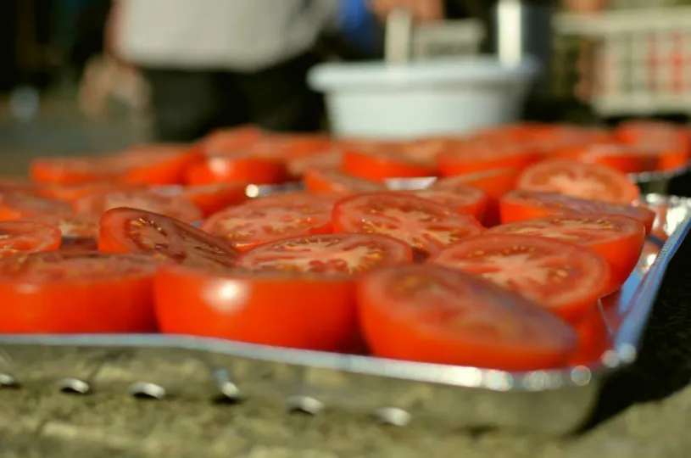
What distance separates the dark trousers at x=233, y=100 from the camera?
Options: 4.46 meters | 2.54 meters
2.54 meters
